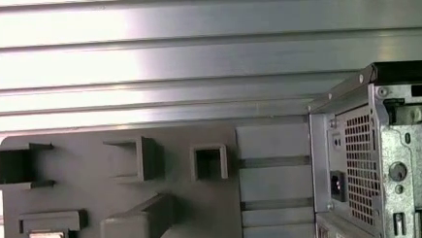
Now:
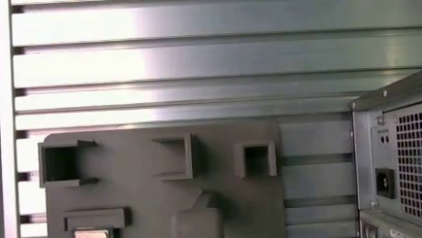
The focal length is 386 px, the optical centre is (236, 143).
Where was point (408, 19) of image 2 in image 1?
[367, 22]
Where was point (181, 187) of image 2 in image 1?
[135, 189]
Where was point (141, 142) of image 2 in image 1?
[97, 144]
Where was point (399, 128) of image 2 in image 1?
[347, 131]
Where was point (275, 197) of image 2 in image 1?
[231, 200]
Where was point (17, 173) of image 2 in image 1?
out of view
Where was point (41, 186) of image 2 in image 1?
out of view
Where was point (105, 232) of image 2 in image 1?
[60, 235]
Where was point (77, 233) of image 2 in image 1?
[32, 236]
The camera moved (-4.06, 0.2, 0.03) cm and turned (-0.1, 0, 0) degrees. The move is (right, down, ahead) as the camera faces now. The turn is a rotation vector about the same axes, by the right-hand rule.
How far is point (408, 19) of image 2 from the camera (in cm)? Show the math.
Match in image 1: (367, 22)
Lens distortion: small
Corrected for the turn = (367, 22) rotated by (0.1, 0, 0) degrees = (367, 21)
Disparity in x = 367 - 408 = -41 px
Pixels from centre = 367 - 236 = 131 px
Depth = (focal length * move right - pixels from centre * move ahead) / disparity = (386 * (-4.06) - 131 * 0.03) / (-41) = (-1567.16 - 3.93) / (-41) = -1571.09 / (-41) = 38.3 cm
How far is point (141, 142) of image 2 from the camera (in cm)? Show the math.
Match in image 1: (97, 144)
Lens distortion: small
Corrected for the turn = (97, 144) rotated by (0.1, 0, 0) degrees = (97, 143)
Disparity in x = 97 - 141 = -44 px
Pixels from centre = 97 - 236 = -139 px
Depth = (focal length * move right - pixels from centre * move ahead) / disparity = (386 * (-4.06) - (-139) * 0.03) / (-44) = (-1567.16 - (-4.17)) / (-44) = -1562.99 / (-44) = 35.5 cm
